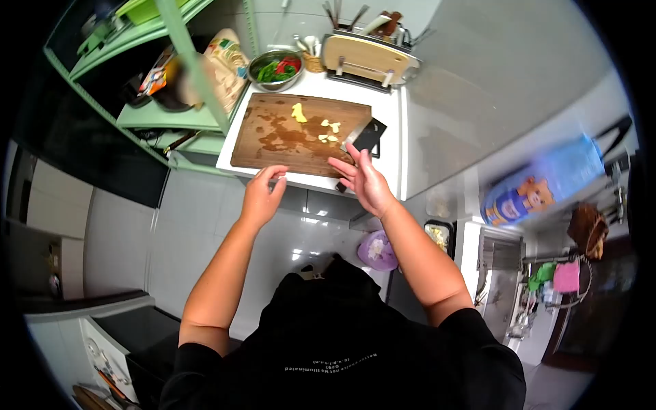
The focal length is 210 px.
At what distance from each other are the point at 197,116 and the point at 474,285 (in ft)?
4.077

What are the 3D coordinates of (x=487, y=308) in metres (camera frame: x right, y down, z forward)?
(0.863, 0.557, 0.750)

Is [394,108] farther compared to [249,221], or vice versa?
[394,108]

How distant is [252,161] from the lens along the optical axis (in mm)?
606

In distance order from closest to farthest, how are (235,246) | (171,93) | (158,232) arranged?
(235,246), (171,93), (158,232)

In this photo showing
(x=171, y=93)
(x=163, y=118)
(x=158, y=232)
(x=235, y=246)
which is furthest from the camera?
(x=158, y=232)

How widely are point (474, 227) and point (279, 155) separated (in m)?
0.747

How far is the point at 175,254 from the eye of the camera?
1122mm

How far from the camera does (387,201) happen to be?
1.198ft

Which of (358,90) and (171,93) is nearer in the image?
(171,93)

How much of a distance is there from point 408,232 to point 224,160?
0.564 meters

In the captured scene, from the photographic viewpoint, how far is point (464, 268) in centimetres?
61.3

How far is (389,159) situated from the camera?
0.663 meters

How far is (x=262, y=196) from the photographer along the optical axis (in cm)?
36.2

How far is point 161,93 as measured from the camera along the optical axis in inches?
20.35

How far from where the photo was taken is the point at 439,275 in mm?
297

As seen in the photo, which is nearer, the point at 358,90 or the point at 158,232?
the point at 358,90

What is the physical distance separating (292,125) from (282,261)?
809 mm

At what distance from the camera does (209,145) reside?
922 millimetres

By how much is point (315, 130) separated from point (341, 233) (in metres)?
0.859

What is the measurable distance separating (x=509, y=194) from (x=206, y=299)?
0.543 metres

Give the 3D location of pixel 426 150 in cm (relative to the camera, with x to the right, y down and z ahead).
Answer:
(36.8, -18.9, 67.3)

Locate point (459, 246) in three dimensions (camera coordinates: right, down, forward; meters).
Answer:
(0.507, 0.163, 0.657)
